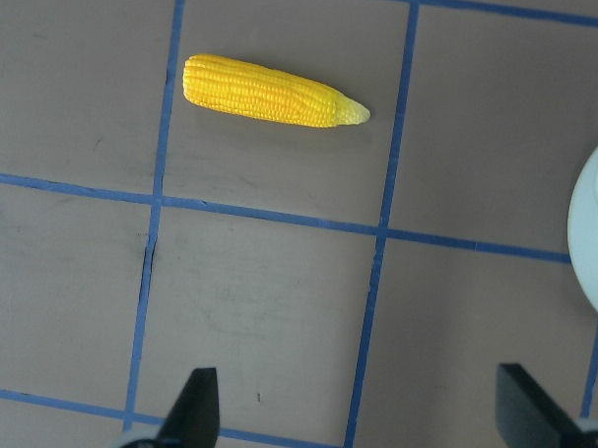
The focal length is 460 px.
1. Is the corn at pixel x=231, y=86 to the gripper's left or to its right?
left
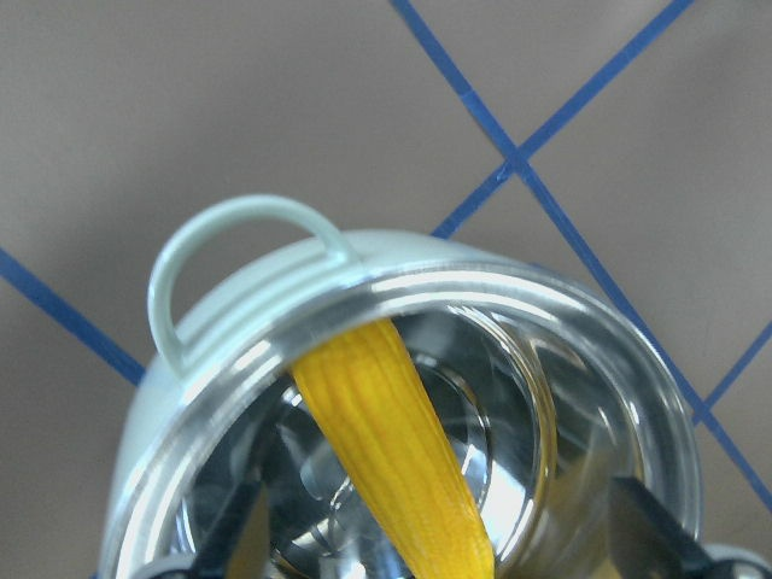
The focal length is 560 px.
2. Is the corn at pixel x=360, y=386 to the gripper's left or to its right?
left
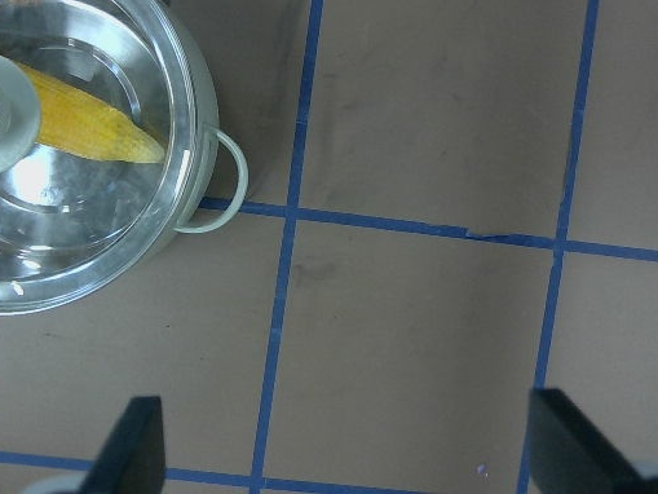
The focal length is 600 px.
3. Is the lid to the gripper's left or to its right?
left
